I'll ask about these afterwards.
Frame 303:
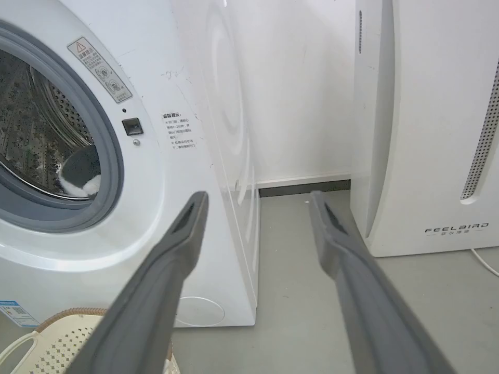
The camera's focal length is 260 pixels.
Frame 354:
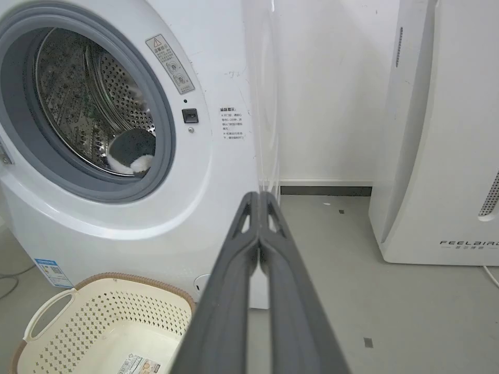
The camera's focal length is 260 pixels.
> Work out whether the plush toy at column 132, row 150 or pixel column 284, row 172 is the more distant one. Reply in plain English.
For the plush toy at column 132, row 150 versus pixel column 284, row 172, the deeper object is pixel column 284, row 172.
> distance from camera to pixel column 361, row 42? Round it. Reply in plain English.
Pixel column 361, row 42 appears at a camera distance of 0.71 metres.
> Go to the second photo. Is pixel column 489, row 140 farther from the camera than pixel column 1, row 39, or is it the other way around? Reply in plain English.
Seen from the camera, of pixel column 489, row 140 and pixel column 1, row 39 the further one is pixel column 489, row 140.
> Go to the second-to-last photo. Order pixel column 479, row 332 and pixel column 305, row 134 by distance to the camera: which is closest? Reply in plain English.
Looking at pixel column 479, row 332 and pixel column 305, row 134, what sits nearer the lens is pixel column 479, row 332.
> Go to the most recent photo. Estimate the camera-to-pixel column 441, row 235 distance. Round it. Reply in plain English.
The z-distance from the camera to pixel column 441, row 235 is 0.60 metres.
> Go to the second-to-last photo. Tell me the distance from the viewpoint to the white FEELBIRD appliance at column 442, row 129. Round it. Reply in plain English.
The z-distance from the camera to the white FEELBIRD appliance at column 442, row 129 is 0.45 metres.
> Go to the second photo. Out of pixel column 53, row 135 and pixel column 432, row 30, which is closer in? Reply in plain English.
Looking at pixel column 53, row 135 and pixel column 432, row 30, what sits nearer the lens is pixel column 432, row 30.
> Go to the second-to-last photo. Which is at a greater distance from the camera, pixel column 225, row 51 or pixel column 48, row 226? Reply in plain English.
Given pixel column 225, row 51 and pixel column 48, row 226, the farther one from the lens is pixel column 225, row 51.
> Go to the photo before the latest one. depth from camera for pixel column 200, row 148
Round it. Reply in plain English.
In camera coordinates, pixel column 200, row 148 has a depth of 0.33 metres.
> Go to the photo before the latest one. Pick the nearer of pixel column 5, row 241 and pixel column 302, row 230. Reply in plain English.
Of pixel column 5, row 241 and pixel column 302, row 230, the one in front from the camera's view is pixel column 5, row 241.
